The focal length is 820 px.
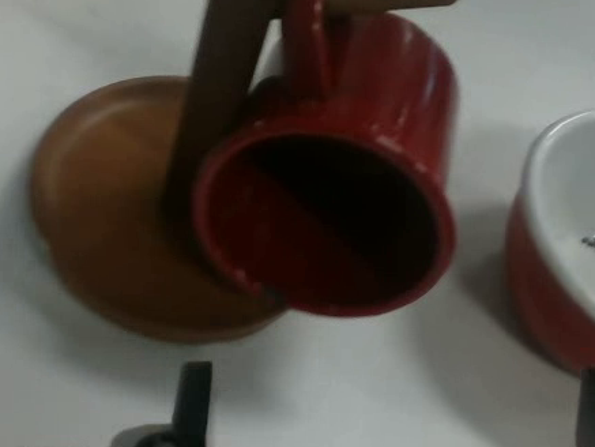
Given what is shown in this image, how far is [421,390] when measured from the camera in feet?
1.282

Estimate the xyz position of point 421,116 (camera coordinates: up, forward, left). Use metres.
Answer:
(0.038, 0.297, -0.044)

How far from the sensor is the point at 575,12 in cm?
59.8

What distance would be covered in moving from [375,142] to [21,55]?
0.244 meters

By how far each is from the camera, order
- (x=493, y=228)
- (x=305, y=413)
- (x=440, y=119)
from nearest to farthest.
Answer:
(x=440, y=119)
(x=305, y=413)
(x=493, y=228)

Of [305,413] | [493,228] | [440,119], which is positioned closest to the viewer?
[440,119]

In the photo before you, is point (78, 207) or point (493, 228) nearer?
point (78, 207)

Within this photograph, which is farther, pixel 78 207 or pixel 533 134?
pixel 533 134

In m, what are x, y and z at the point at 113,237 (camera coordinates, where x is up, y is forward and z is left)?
(-0.007, 0.382, 0.086)

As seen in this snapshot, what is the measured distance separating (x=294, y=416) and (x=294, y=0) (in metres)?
0.182

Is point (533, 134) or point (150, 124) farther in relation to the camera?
point (533, 134)

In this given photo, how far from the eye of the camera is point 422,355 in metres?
0.402

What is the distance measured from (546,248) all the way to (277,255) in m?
0.124

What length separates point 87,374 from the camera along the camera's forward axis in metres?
0.350

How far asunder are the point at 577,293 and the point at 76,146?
0.245 metres

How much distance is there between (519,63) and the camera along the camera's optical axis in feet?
1.806

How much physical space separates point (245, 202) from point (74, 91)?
13.7 centimetres

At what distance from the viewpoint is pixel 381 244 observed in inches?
13.96

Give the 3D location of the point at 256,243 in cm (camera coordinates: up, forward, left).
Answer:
(-0.9, 35.3, 1.8)

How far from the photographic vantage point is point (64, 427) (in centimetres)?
33.5

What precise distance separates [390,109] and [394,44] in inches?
1.44

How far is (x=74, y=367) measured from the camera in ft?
1.148

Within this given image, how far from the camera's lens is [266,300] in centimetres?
38.4
